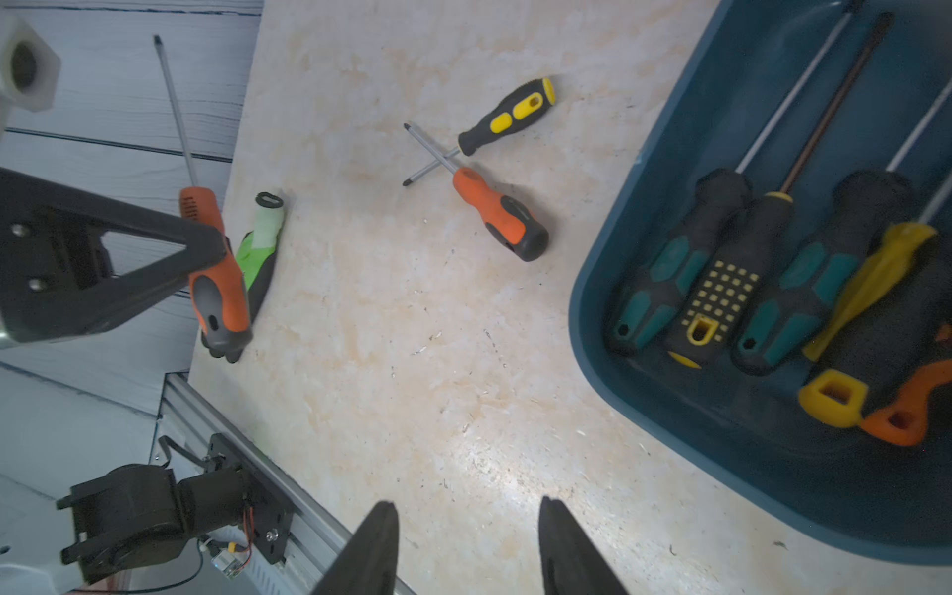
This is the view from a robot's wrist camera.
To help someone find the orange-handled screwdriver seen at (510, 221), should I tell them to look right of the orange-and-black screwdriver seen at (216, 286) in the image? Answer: yes
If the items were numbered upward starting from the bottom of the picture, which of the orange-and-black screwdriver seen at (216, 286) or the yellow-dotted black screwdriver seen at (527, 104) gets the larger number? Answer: the yellow-dotted black screwdriver
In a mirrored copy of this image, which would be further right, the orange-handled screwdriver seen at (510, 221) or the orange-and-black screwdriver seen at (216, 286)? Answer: the orange-and-black screwdriver
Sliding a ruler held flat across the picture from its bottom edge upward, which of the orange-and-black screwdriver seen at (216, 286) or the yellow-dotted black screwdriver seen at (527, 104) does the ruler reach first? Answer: the orange-and-black screwdriver
